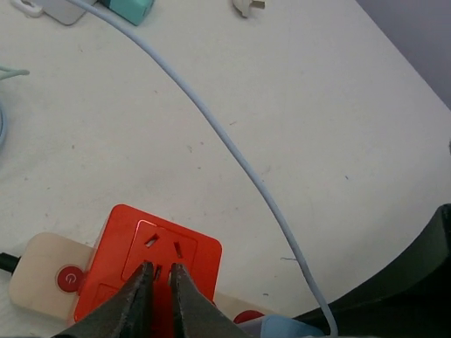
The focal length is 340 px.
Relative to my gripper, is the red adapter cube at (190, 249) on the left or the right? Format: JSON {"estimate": "right"}
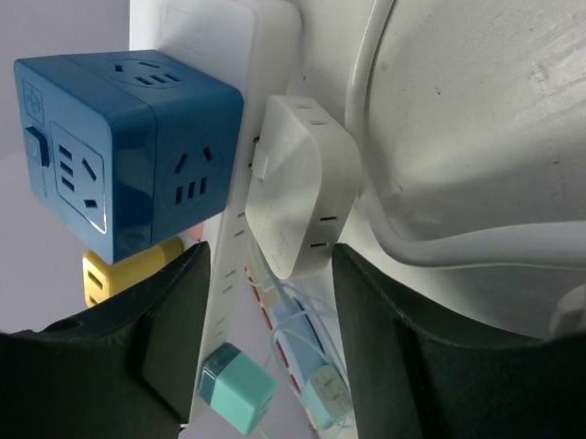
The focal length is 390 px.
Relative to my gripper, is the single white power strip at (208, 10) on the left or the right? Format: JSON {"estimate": "left"}
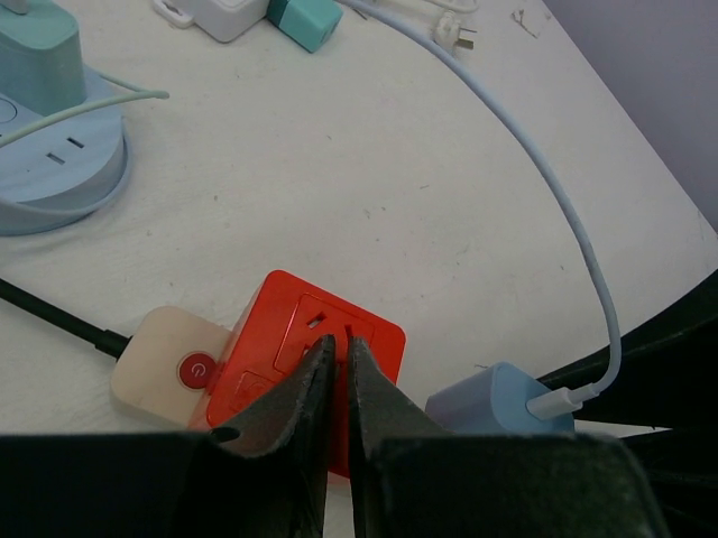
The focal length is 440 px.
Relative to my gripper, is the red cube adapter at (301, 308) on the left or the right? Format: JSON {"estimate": "left"}
